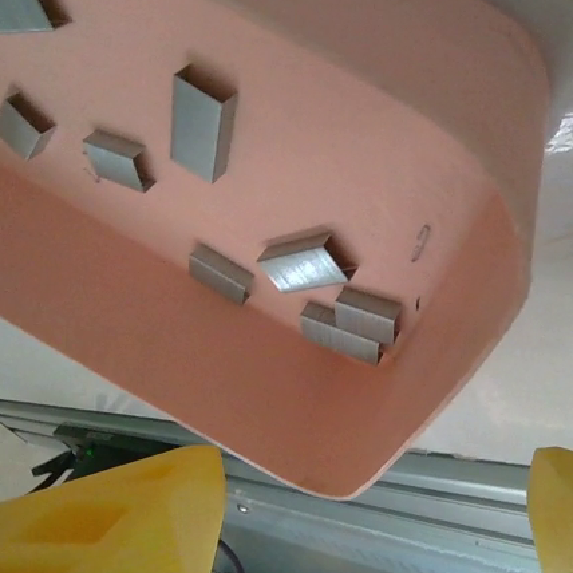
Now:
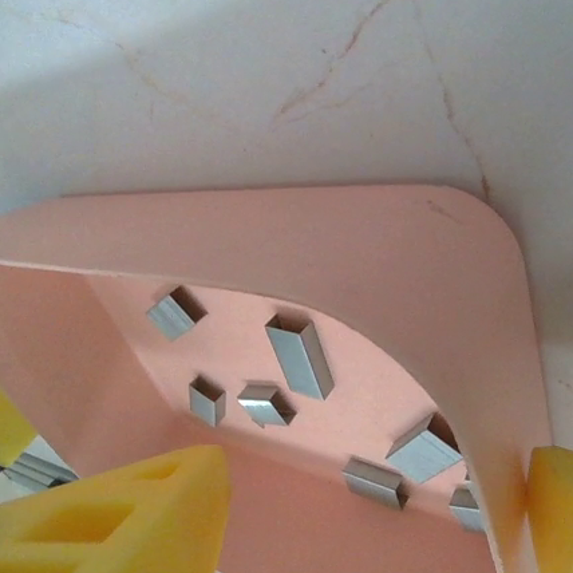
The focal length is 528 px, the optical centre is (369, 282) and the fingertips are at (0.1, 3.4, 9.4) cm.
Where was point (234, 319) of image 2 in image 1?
[119, 46]
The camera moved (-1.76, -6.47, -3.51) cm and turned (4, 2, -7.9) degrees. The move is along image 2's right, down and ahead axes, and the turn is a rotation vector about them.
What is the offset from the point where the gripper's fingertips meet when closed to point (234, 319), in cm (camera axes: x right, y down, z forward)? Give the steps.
Match in image 1: (119, 46)
Lens distortion: small
Without the rotation = (119, 46) rotated by (-4, -2, 7.9) degrees = (136, 53)
Shift in y = 53 - 319 = -266 px
Pixels from centre = 53 - 282 = -229 px
Depth = (focal length · move down - pixels from centre · move ahead) / shift = (528 · (-6.47) - (-229) · (-3.51)) / (-266) = (-3416.16 - 803.79) / (-266) = -4219.95 / (-266) = 15.9 cm
Right of the camera = (x - centre x) · depth / focal length = (234 - 369) · 15.9 / 528 = -4.1 cm
Down from the camera = (y - centre y) · depth / focal length = (319 - 282) · 15.9 / 528 = 1.1 cm
Offset = (right, down, depth) - fingertips = (-4.1, 1.1, 15.9) - (0.1, 3.4, 9.4) = (-4.2, -2.3, 6.5) cm
If I closed now, would that point be between the fingertips? no
